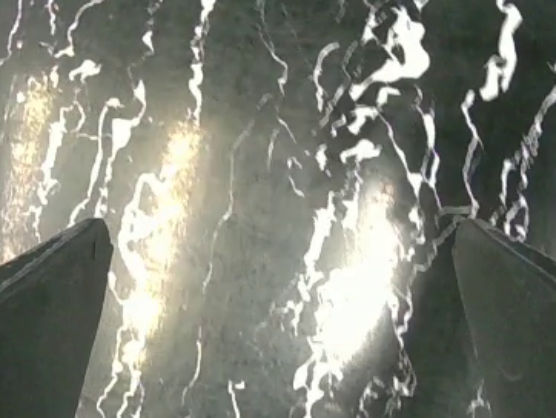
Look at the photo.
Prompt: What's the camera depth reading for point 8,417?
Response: 9.9 cm

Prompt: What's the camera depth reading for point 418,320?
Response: 35.7 cm

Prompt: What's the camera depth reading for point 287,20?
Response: 35.4 cm

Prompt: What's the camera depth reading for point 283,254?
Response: 37.2 cm

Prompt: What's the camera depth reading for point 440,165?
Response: 34.2 cm

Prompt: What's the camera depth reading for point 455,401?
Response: 35.8 cm

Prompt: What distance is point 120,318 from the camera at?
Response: 40.7 cm

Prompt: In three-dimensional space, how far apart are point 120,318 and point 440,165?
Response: 22.8 cm

